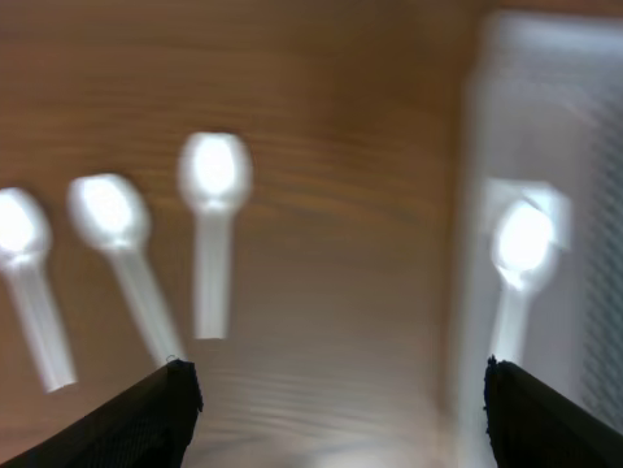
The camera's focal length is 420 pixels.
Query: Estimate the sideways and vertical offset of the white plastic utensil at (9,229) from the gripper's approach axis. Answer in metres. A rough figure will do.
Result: 0.27 m to the left, 0.08 m down
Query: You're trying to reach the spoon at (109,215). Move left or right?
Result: left
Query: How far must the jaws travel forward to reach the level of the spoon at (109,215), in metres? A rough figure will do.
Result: around 0.25 m
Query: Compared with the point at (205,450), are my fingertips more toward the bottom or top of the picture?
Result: top
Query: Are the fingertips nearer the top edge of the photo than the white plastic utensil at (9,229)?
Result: no
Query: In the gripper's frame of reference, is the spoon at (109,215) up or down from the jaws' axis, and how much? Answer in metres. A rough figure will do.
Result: 0.07 m down
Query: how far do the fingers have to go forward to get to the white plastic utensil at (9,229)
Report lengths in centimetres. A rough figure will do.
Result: around 24 cm
